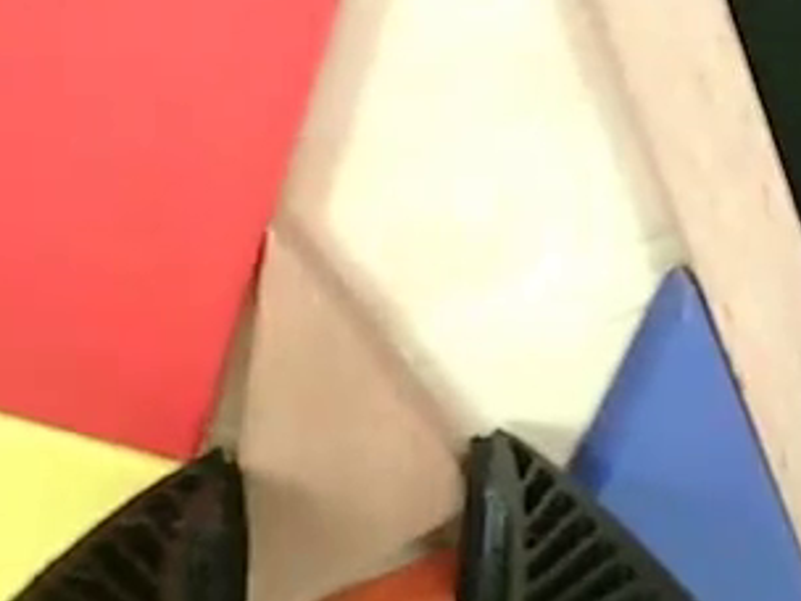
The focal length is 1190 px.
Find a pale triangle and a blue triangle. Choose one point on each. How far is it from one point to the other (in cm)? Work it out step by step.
Pale triangle: at (351, 465), depth ≈ 13.3 cm
Blue triangle: at (667, 454), depth ≈ 13.1 cm
Gap across the image ≈ 3.5 cm
Depth gap = 13.3 - 13.1 = 0.2 cm
Total distance = √(gap across the image² + depth gap²) = √(3.5² + 0.2²) = 3.5 cm
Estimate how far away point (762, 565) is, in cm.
13.7
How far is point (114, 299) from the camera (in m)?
0.12
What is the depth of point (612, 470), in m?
0.13
